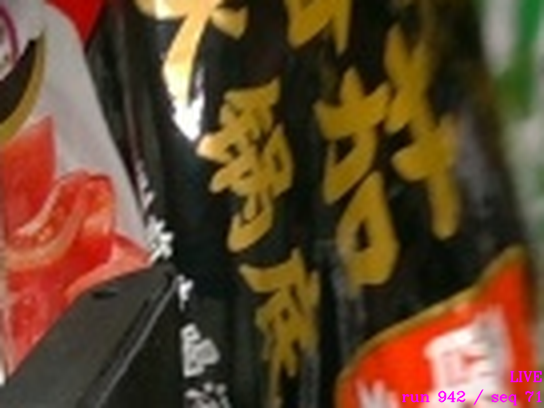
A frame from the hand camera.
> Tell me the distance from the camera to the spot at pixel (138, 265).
11.0 cm.
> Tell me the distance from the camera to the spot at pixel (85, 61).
12.0 cm.
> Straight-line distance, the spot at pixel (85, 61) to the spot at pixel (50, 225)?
2.7 cm.
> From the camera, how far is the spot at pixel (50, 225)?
13.3 cm.
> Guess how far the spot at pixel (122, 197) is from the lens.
11.3 cm.
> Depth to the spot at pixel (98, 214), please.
12.0 cm.
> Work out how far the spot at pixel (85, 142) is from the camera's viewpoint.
12.2 cm.
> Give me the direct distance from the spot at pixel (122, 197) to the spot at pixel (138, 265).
1.0 cm.
